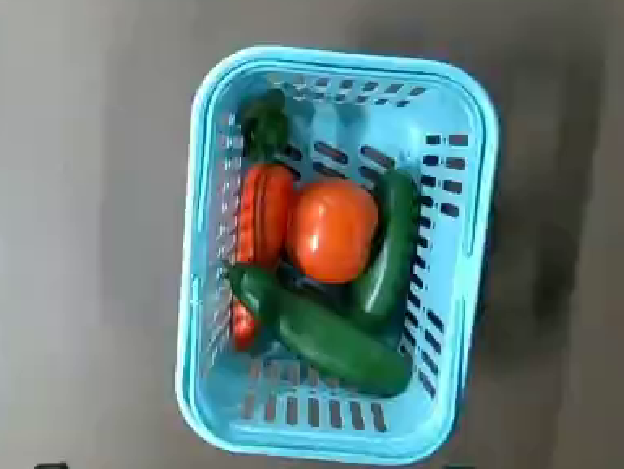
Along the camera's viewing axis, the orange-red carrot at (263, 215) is 52.5 centimetres out.
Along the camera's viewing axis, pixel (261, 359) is 56.3 centimetres out.
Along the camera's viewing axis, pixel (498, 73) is 55.4 centimetres out.
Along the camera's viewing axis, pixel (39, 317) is 57.4 centimetres out.
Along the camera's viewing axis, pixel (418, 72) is 40.5 centimetres out.
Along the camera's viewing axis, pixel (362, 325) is 53.9 centimetres out.
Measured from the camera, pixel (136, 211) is 56.4 centimetres away.
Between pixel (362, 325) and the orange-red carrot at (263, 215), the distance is 12.7 centimetres.
